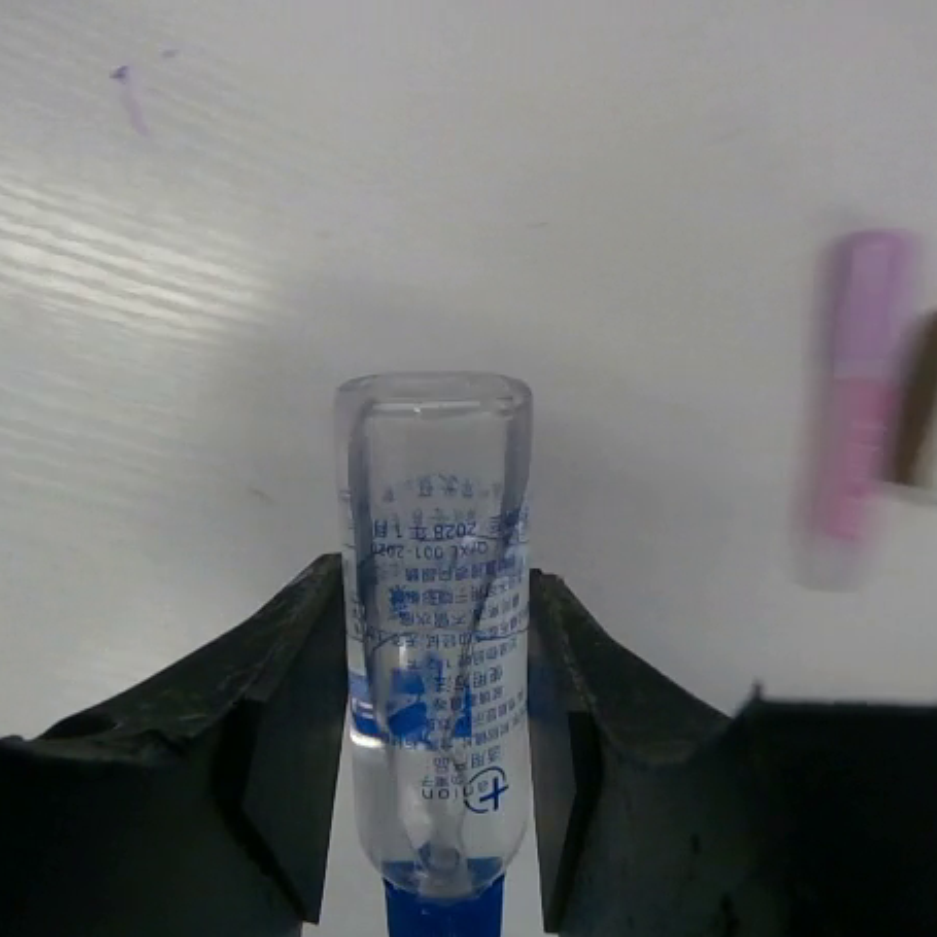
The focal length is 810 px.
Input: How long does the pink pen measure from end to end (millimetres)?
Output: Approximately 120mm.
